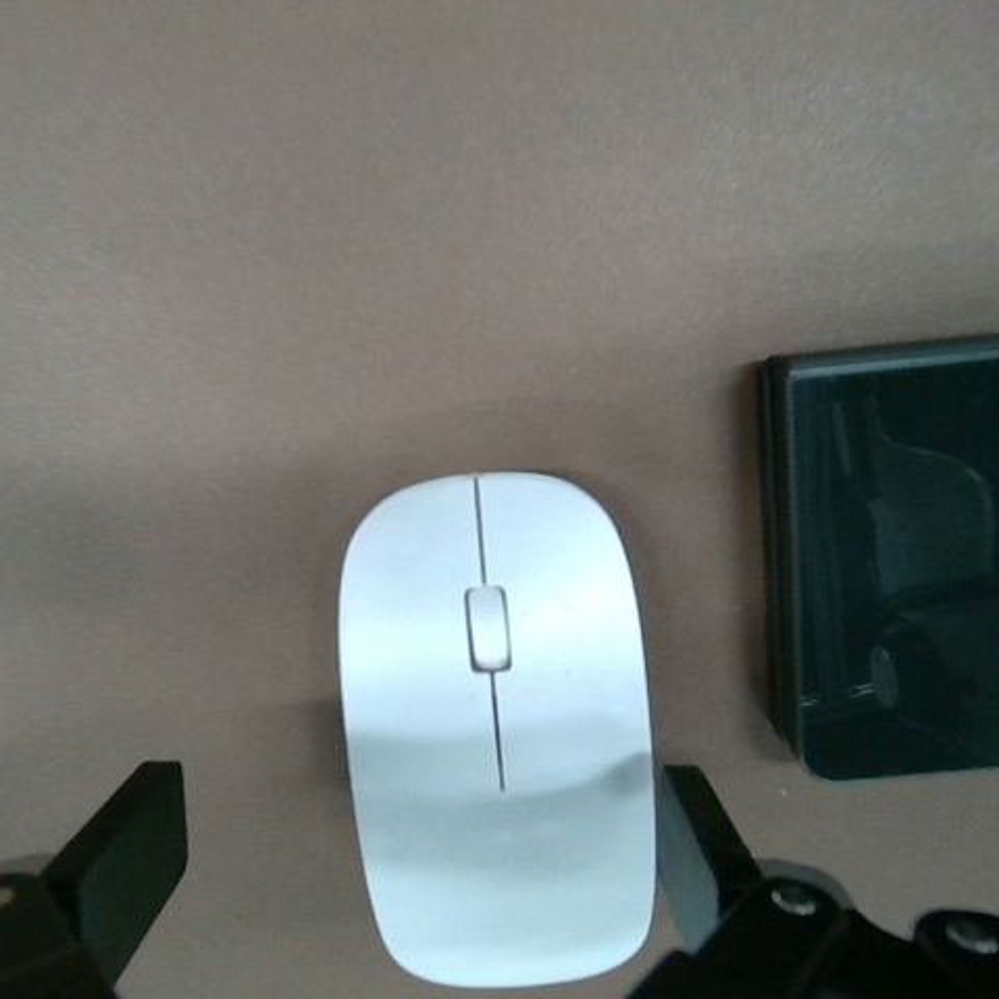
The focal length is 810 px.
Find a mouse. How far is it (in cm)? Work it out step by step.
Location: (496, 716)
Edge pixels: (346, 742), (647, 718)
Apparent span = √((647 - 346)² + (742 - 718)²) = 302 px
Real span ≈ 5.4 cm
Depth = focal length · real span / apparent span = 810 · 5.4 / 302 = 14.5 cm
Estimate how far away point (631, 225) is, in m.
0.151
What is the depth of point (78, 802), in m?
0.176
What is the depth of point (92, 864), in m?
0.116
